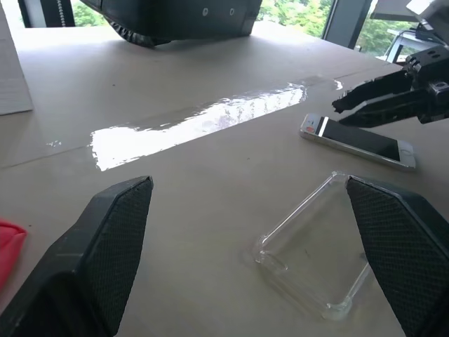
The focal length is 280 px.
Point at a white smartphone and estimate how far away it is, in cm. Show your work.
Pixel: (358, 142)
Opposite edges: (301, 123), (414, 159)
Size in the image = √((414 - 301)² + (159 - 123)²) = 119 px
Physical size ≈ 12.0 cm
Depth = focal length · physical size / size in the image = 280 · 12.0 / 119 = 28.2 cm
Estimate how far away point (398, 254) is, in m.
0.07
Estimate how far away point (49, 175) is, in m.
0.20
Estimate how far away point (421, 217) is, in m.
0.07
